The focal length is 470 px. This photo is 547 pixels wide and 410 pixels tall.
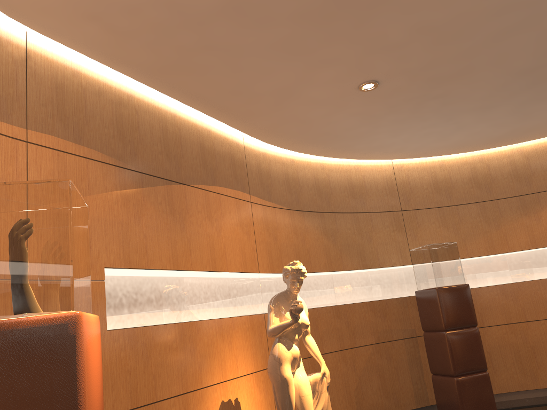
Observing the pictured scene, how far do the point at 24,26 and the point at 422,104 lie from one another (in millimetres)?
3602

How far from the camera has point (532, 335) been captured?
6155 millimetres

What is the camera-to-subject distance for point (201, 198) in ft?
13.9

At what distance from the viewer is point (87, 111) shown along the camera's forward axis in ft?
10.9

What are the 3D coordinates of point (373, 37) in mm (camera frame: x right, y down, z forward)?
(744, -1247, 3517)

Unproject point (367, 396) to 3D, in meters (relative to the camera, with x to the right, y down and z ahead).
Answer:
(1.10, 2.25, 5.56)

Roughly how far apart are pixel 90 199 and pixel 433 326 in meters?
4.09

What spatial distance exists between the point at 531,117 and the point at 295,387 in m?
4.24

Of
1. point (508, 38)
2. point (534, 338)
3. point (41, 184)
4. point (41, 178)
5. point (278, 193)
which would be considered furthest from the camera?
point (534, 338)

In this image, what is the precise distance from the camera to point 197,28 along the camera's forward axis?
315cm

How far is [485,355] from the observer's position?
6.15m

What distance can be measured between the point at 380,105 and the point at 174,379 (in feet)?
10.4

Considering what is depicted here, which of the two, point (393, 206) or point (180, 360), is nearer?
point (180, 360)

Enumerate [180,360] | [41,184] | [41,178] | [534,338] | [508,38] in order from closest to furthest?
[41,184] < [41,178] < [180,360] < [508,38] < [534,338]

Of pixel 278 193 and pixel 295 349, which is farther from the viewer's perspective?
pixel 278 193

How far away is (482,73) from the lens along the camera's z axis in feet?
14.2

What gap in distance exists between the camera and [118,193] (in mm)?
3393

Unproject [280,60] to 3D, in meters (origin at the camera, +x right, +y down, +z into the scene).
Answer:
(0.06, -1.12, 3.66)

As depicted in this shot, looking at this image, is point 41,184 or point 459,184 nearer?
point 41,184

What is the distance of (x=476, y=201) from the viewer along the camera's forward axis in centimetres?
662

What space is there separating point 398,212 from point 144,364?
427 cm

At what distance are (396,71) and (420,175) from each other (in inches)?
114

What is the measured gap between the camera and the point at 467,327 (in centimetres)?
537
